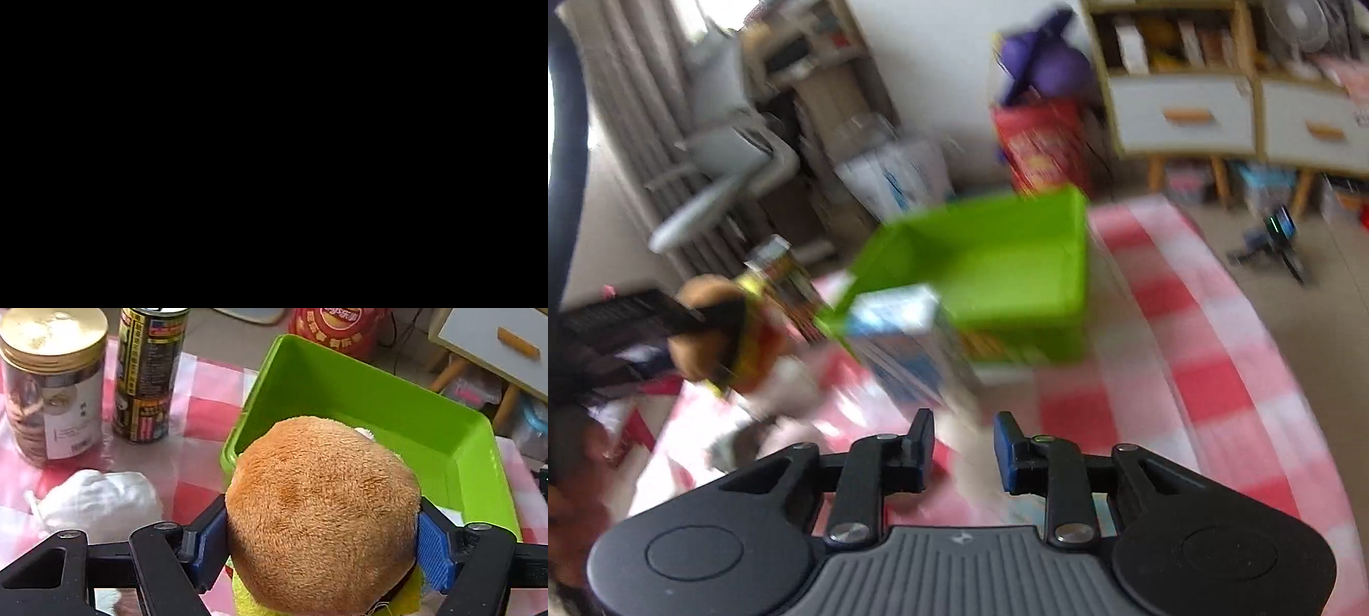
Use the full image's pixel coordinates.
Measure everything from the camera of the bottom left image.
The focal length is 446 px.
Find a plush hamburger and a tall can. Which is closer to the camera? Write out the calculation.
Plush hamburger: pixel (321, 513), depth ≈ 11.4 cm
Tall can: pixel (152, 359), depth ≈ 30.0 cm
Comparison: 11.4 < 30.0
Closer to the camera: plush hamburger
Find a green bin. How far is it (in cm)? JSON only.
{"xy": [262, 389], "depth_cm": 36.9}
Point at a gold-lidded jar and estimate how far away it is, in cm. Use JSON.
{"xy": [51, 383], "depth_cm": 24.9}
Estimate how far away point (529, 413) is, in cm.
113.2
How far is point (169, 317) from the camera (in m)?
0.285
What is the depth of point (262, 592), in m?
0.115
